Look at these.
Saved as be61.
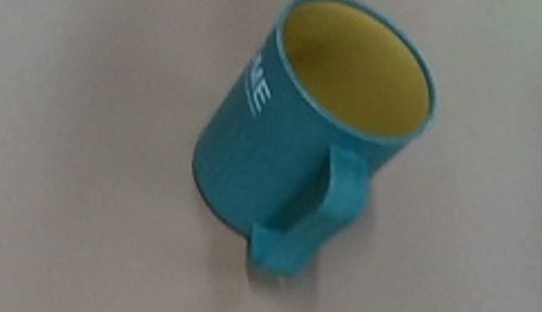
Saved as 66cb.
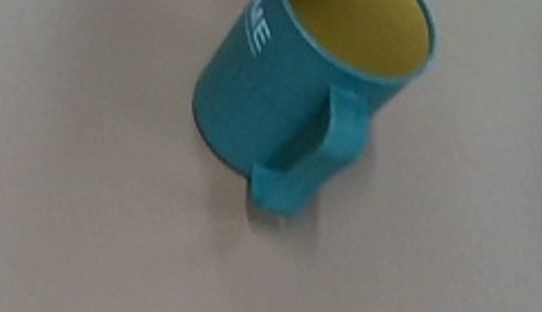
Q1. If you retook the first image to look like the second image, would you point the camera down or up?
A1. down

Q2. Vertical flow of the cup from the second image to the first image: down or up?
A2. down

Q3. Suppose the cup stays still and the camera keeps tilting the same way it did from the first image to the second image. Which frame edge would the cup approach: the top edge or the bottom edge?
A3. the top edge

